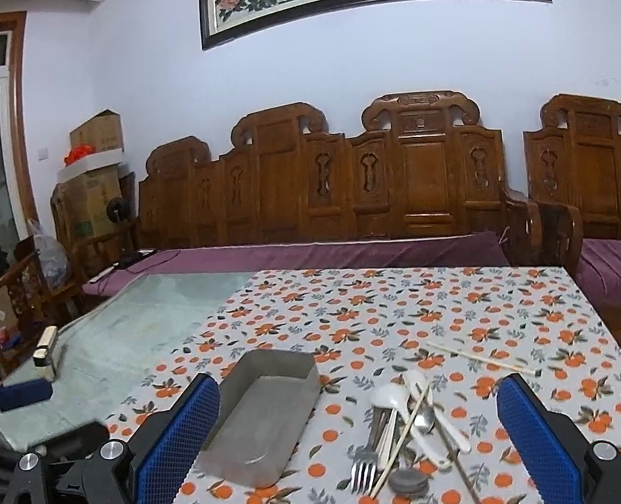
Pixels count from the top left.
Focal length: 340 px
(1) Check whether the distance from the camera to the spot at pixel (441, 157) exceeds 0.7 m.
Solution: Yes
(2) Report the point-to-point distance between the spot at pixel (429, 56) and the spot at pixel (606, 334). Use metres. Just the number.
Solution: 1.35
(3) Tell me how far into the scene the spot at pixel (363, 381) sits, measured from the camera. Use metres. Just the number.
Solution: 0.48
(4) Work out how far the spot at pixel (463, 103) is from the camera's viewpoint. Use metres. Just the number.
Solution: 1.28
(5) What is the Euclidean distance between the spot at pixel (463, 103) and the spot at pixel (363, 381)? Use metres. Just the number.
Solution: 1.30
